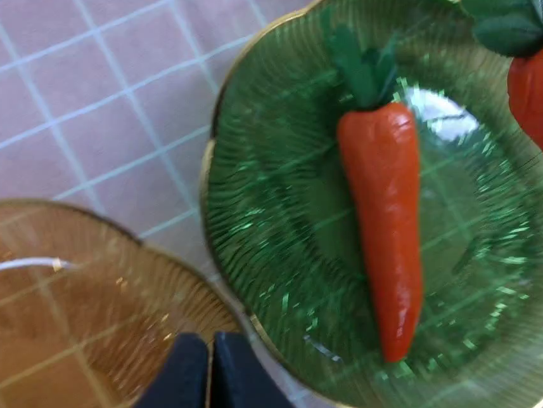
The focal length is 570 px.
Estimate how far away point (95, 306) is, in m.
0.306
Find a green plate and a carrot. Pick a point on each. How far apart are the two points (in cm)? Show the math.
Green plate: pixel (508, 334), depth ≈ 33.4 cm
Carrot: pixel (376, 134), depth ≈ 30.5 cm
Gap across the image ≈ 14.0 cm
Depth gap = 33.4 - 30.5 = 2.9 cm
Total distance = √(gap across the image² + depth gap²) = √(14.0² + 2.9²) = 14.3 cm
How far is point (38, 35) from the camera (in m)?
0.325
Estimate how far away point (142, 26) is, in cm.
33.6
